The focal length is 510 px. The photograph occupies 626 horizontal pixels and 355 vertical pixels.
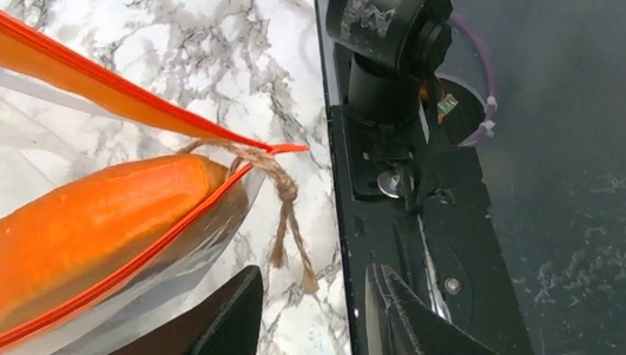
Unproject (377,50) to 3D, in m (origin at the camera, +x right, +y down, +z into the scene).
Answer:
(0.046, -0.090, 0.366)

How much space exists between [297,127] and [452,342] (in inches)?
15.27

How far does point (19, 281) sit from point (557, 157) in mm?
438

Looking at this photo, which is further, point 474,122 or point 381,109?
point 474,122

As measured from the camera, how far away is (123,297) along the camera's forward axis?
136mm

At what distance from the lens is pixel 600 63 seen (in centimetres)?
54.2

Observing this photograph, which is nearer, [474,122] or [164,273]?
[164,273]

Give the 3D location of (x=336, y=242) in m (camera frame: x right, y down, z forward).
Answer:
(0.019, 0.050, 0.391)

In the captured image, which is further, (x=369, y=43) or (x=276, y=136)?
(x=276, y=136)

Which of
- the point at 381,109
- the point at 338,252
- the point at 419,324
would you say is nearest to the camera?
the point at 419,324

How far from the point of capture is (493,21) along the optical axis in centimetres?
57.8

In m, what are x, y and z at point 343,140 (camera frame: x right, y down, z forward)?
(0.027, -0.032, 0.451)

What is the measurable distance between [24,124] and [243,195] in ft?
1.253

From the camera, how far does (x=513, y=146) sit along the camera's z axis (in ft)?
1.509

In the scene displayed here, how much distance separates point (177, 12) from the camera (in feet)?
1.844

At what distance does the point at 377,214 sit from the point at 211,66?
22.8 cm

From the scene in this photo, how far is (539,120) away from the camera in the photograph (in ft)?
1.582

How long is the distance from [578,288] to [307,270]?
206 millimetres

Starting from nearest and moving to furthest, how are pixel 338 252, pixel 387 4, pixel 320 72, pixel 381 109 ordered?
pixel 387 4 → pixel 338 252 → pixel 381 109 → pixel 320 72

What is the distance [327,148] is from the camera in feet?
1.481

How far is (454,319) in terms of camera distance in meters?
0.352

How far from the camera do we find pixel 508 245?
393mm

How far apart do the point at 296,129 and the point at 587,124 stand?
28.0 centimetres
